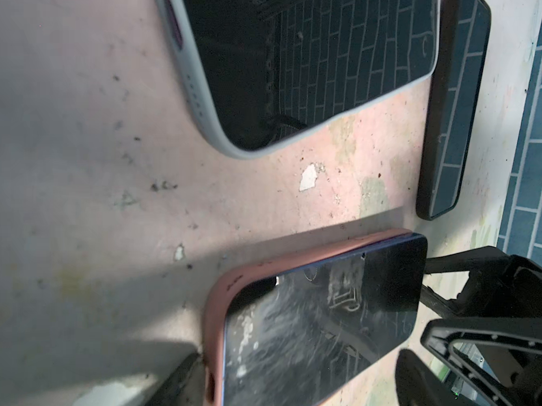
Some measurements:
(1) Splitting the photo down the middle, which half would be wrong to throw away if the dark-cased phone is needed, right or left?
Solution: right
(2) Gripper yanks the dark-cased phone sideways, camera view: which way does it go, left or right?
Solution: left
